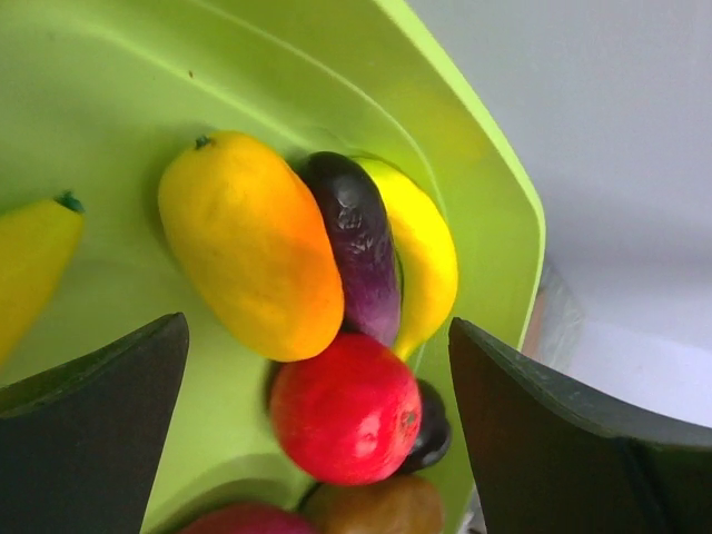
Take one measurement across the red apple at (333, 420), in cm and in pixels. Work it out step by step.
Actual span ≈ 7.6 cm
Opposite edges: (282, 450), (413, 376)
Span in the image = √((413 − 282)² + (450 − 376)²) = 150 px
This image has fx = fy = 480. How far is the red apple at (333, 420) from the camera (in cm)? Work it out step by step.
Depth = focal length × actual span ÷ span in the image = 480 × 7.6 ÷ 150 = 24.3 cm
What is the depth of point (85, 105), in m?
0.156
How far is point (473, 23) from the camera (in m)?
0.255
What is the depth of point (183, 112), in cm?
18.3
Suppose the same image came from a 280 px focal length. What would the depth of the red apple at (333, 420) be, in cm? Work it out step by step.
Depth = focal length × actual span ÷ span in the image = 280 × 7.6 ÷ 150 = 14.2 cm
